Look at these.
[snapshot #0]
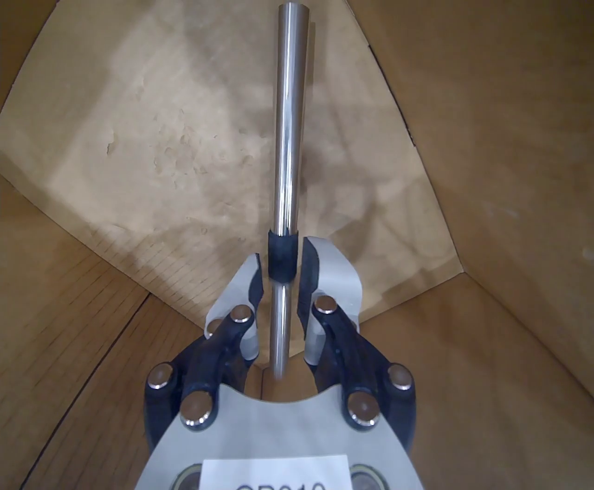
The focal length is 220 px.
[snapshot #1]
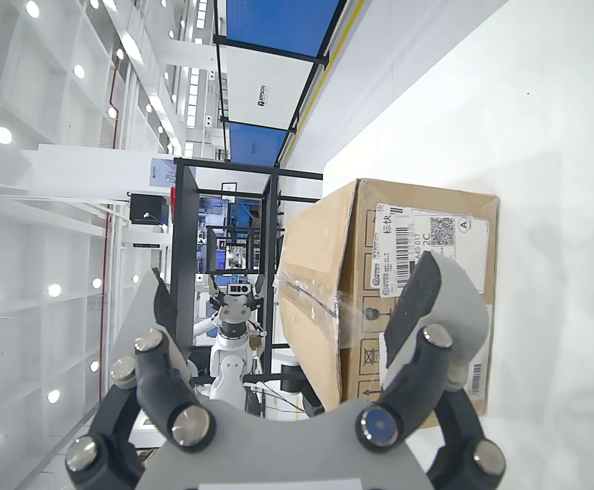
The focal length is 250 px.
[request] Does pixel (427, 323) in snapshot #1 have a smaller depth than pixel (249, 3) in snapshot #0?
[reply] Yes
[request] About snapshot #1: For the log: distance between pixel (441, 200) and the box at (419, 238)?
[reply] 0.044 meters
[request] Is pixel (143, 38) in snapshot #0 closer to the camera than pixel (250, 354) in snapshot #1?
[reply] Yes
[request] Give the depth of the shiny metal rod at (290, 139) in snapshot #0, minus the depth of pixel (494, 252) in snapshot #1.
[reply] -0.155 meters
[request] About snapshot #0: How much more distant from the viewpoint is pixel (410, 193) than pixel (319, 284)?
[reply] 0.047 meters
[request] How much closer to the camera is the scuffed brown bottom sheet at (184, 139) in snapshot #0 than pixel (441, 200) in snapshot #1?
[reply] 0.106 meters
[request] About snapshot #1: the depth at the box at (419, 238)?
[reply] 0.229 meters
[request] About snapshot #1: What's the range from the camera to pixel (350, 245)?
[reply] 0.224 meters
